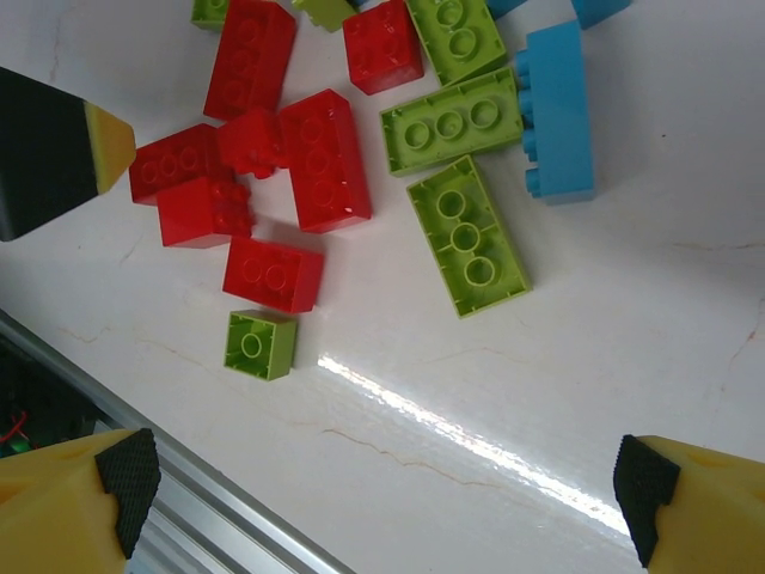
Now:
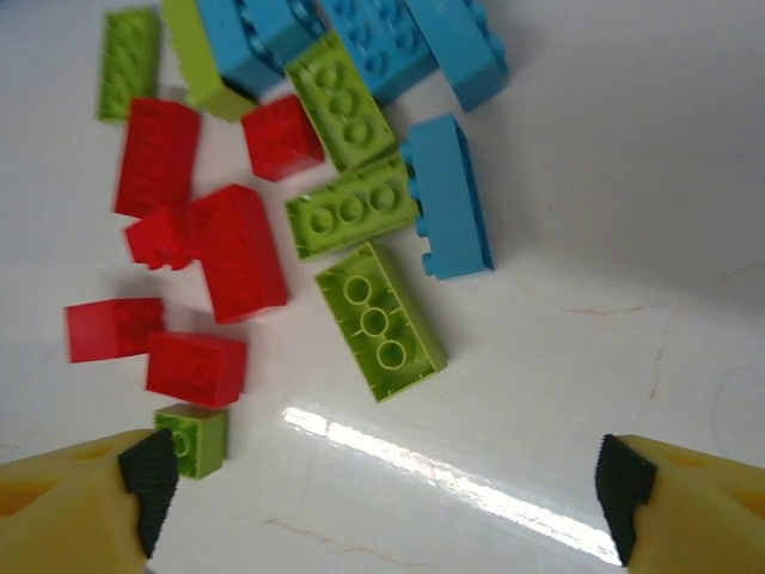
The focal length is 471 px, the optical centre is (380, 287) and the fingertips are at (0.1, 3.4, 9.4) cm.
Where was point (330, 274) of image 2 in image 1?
[423, 187]
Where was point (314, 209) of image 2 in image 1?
[411, 122]
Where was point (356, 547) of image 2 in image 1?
[415, 461]
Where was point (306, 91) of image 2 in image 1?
out of view
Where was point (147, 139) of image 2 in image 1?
[242, 41]
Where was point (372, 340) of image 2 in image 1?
[461, 255]
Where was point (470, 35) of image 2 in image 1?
out of view
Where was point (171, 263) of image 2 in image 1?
[258, 170]
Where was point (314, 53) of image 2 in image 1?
out of view
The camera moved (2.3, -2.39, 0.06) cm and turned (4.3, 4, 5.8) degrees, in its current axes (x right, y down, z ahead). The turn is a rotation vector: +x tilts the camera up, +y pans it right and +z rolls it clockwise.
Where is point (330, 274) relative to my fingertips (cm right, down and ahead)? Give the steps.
Match in image 1: (423, 187)
Lens distortion: small
With the camera's turn undone = (423, 187) rotated by (-4.3, -4, -5.8) degrees = (381, 222)
Disparity in y = 222 - 274 = -52 px
Pixels from centre = 222 - 287 = -65 px
Depth = (focal length * move down - pixels from centre * move ahead) / disparity = (471 * (-2.39) - (-65) * 0.06) / (-52) = (-1125.69 - (-3.9)) / (-52) = -1121.79 / (-52) = 21.6 cm
Right of the camera = (x - centre x) * depth / focal length = (330 - 380) * 21.6 / 471 = -2.3 cm
Down from the camera = (y - centre y) * depth / focal length = (274 - 287) * 21.6 / 471 = -0.6 cm
From the fingertips = (right, down, depth) - fingertips = (-2.3, -0.6, 21.6) - (0.1, 3.4, 9.4) = (-2.4, -4.0, 12.2) cm
Would closing now pinch that exact spot? no
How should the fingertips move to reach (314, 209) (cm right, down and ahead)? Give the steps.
Match in image 1: (411, 122)
Lens distortion: small
With the camera's turn undone = (411, 122) rotated by (-4.3, -4, -5.8) degrees = (363, 160)
Disparity in x = 363 - 314 = 49 px
Pixels from centre = 363 - 380 = -17 px
Depth = (focal length * move right - pixels from centre * move ahead) / disparity = (471 * 2.3 - (-17) * 0.06) / 49 = (1083.3 - (-1.02)) / 49 = 1084.32 / 49 = 22.1 cm
Right of the camera = (x - centre x) * depth / focal length = (314 - 380) * 22.1 / 471 = -3.1 cm
Down from the camera = (y - centre y) * depth / focal length = (209 - 287) * 22.1 / 471 = -3.7 cm
From the fingertips = (right, down, depth) - fingertips = (-3.1, -3.7, 22.1) - (0.1, 3.4, 9.4) = (-3.2, -7.1, 12.7) cm
Would closing now pinch that exact spot? no
